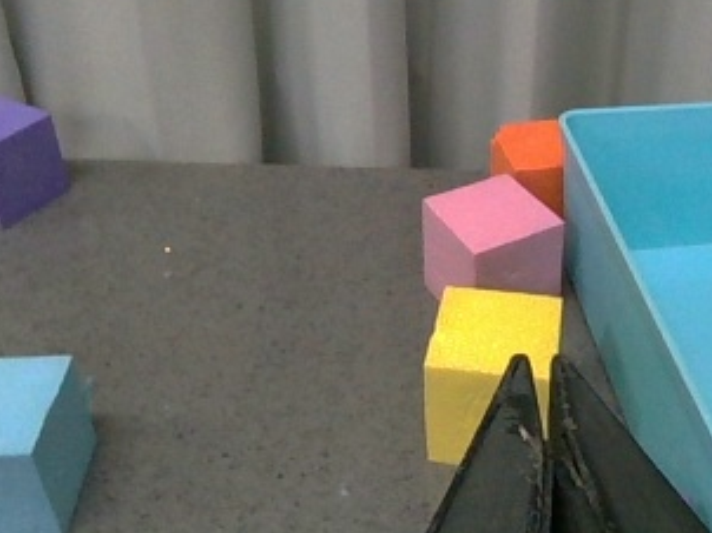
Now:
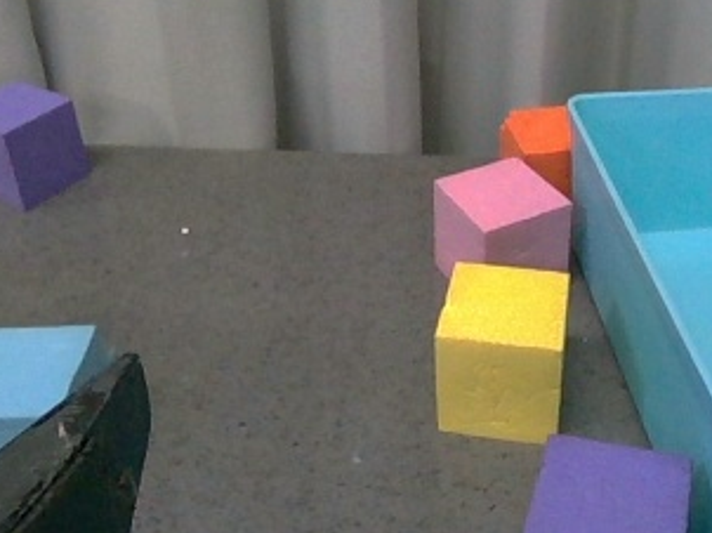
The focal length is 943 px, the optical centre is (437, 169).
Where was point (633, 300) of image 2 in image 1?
[627, 326]
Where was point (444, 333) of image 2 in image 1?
[433, 363]
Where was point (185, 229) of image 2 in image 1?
[167, 248]
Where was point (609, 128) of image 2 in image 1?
[601, 144]
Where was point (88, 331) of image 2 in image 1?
[64, 361]
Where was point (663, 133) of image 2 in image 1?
[657, 148]
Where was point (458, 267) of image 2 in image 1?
[448, 292]
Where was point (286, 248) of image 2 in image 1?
[271, 267]
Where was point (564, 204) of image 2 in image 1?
[556, 223]
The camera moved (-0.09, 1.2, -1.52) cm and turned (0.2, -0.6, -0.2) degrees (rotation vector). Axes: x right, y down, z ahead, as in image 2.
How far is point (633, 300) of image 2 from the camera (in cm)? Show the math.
In image 1: (627, 326)
Lens distortion: small
Corrected for the turn = (627, 326) rotated by (-0.2, 0.6, 0.2) degrees = (637, 330)
Shift in y = 330 - 300 = 30 px
Pixels from centre = 330 - 169 = 161 px
Depth = (focal length * move down - pixels from centre * move ahead) / shift = (943 * 1.2 - 161 * (-1.52)) / 30 = (1131.6 - (-244.72)) / 30 = 1376.32 / 30 = 45.9 cm
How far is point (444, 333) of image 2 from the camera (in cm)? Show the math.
In image 1: (433, 363)
Lens distortion: small
Corrected for the turn = (433, 363) rotated by (-0.2, 0.6, 0.2) degrees = (442, 366)
Shift in y = 366 - 333 = 33 px
Pixels from centre = 366 - 169 = 197 px
Depth = (focal length * move down - pixels from centre * move ahead) / shift = (943 * 1.2 - 197 * (-1.52)) / 33 = (1131.6 - (-299.44)) / 33 = 1431.04 / 33 = 43.4 cm
